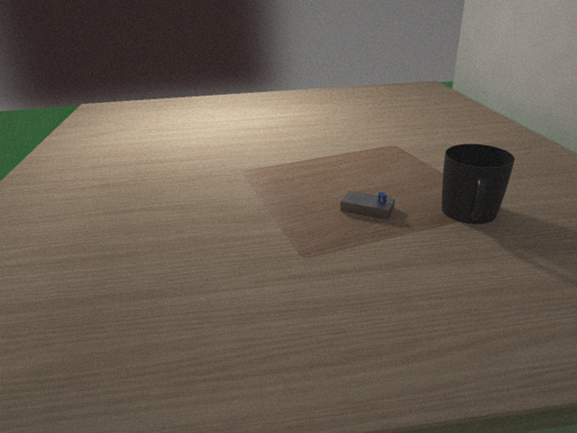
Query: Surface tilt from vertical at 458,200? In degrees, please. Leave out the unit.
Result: 5
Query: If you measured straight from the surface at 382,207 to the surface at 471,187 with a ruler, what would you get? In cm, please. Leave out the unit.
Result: 12
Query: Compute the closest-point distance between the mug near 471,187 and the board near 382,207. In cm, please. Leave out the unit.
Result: 7
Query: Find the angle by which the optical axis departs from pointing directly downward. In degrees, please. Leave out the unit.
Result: 61
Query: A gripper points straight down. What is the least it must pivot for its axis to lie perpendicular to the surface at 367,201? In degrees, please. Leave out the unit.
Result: 2
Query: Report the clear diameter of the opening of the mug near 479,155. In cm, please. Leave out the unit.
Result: 9
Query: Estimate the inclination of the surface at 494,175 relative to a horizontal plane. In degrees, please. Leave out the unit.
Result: 88
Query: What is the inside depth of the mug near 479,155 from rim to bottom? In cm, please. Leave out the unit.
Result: 9
